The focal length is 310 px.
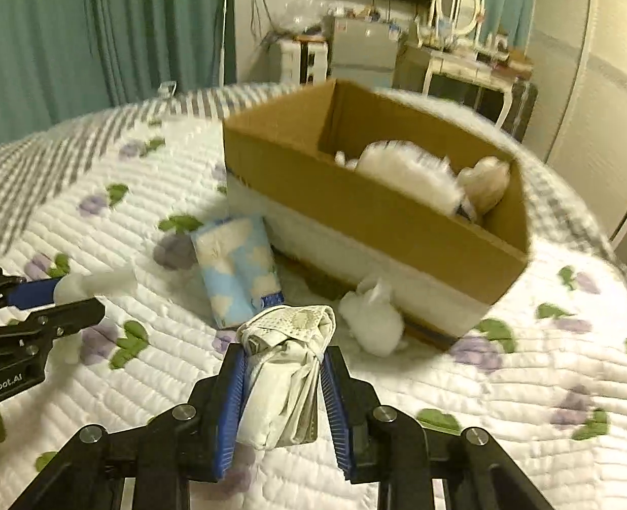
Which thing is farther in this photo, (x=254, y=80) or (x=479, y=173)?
(x=254, y=80)

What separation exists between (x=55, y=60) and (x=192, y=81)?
0.983 m

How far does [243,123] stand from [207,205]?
0.379 feet

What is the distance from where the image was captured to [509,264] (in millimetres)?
153

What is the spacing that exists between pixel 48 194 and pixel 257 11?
1888 millimetres

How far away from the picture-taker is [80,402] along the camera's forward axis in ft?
0.539

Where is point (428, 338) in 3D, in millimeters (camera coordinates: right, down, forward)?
(89, 61, 221)

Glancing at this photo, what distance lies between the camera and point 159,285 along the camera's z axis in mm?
240

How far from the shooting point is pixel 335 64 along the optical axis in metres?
1.524

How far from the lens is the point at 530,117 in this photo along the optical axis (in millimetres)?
1877

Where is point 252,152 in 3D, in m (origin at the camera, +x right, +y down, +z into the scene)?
(-0.039, -0.068, 0.196)

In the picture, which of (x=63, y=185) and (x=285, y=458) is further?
(x=63, y=185)

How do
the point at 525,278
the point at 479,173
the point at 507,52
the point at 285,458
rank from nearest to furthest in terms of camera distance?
the point at 285,458
the point at 479,173
the point at 525,278
the point at 507,52

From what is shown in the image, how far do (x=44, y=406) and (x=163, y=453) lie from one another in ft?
0.714

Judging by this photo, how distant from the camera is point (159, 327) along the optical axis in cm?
21.3

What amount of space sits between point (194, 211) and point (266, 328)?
0.218 meters

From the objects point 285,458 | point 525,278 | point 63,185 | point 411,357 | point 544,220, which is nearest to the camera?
point 285,458

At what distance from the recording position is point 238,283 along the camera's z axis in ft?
0.684

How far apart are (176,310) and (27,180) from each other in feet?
1.194

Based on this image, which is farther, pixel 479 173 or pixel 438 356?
pixel 479 173

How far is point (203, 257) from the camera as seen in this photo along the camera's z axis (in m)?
0.213

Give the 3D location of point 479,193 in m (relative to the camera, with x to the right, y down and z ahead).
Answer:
(0.160, -0.060, 0.267)

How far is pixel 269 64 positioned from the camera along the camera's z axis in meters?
1.643
